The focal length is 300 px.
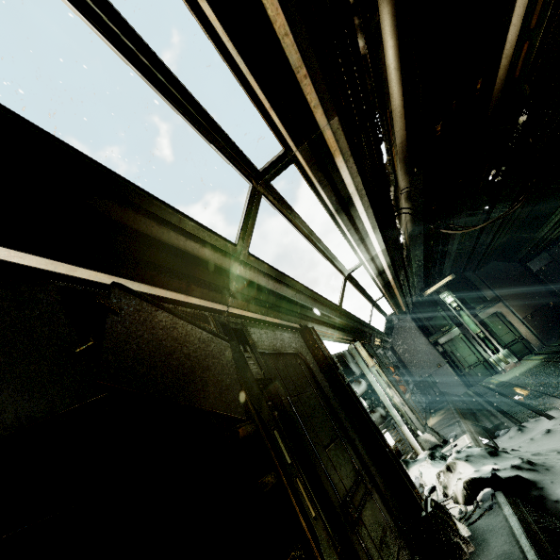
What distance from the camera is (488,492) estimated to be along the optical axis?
3.51 meters

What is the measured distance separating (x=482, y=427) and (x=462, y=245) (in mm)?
6507

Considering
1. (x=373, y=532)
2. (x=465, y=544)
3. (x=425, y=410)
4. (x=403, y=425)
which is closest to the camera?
(x=373, y=532)

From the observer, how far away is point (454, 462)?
14.3ft

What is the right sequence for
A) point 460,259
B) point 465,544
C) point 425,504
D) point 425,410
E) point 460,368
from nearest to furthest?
point 465,544 → point 425,504 → point 425,410 → point 460,259 → point 460,368

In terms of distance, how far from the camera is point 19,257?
1.29 meters

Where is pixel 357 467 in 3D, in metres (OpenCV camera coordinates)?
(0.78, 1.87, 3.03)

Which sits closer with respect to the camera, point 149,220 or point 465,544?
point 149,220

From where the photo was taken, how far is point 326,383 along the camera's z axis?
148 inches

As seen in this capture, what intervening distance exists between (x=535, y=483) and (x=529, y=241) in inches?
427

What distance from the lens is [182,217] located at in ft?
6.75

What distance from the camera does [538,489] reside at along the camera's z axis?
135 inches

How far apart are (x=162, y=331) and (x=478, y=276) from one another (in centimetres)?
1612

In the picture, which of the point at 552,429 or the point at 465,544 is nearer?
the point at 465,544

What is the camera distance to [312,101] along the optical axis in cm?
239

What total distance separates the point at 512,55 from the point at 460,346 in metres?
12.8

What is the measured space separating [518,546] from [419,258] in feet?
31.3

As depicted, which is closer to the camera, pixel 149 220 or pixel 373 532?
pixel 149 220

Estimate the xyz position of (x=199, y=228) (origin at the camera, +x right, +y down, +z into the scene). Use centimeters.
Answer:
(-59, -38, 221)

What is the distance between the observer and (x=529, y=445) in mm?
5084

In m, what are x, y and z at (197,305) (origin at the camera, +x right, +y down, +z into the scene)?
(-0.63, 0.20, 2.31)

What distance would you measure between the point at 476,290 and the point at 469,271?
0.94 m

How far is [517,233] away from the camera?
428 inches
